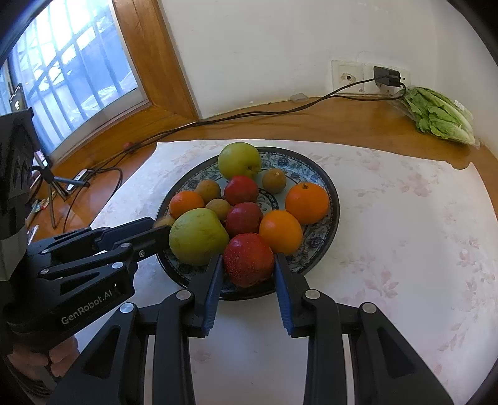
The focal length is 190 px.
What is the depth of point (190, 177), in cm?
21.9
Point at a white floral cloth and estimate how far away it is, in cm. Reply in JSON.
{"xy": [405, 237], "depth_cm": 13.1}
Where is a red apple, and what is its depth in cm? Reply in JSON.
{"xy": [248, 259], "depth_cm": 10.7}
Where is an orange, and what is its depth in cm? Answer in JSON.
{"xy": [281, 231], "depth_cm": 13.0}
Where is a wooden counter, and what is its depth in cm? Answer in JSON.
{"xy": [327, 125], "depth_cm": 28.9}
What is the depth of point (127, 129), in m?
0.383
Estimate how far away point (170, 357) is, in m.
0.044
